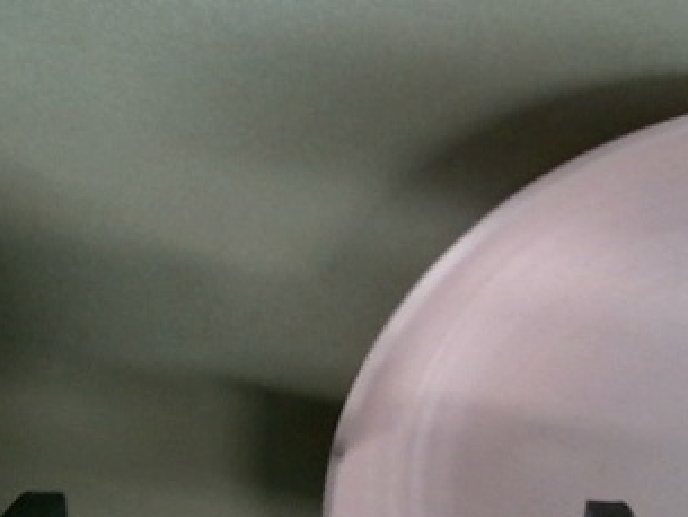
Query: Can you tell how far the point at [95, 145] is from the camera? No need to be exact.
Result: 20 centimetres
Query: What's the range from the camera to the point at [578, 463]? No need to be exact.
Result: 21 centimetres
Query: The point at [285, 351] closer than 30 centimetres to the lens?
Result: Yep
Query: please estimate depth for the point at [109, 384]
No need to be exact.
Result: 22 centimetres
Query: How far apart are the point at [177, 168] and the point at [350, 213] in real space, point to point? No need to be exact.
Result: 4 centimetres
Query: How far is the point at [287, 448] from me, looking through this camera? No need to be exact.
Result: 22 centimetres
